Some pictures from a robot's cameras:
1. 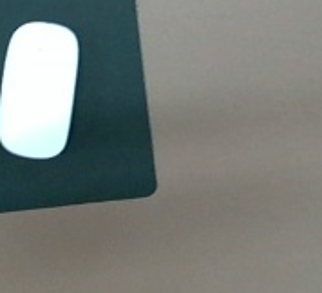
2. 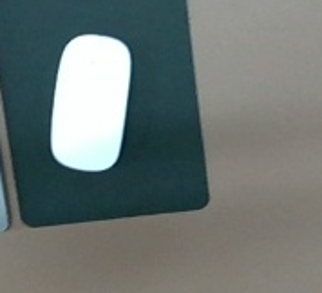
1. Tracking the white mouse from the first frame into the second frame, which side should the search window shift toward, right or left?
right
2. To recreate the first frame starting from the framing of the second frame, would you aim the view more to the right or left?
right
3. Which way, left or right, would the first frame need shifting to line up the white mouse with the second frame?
right
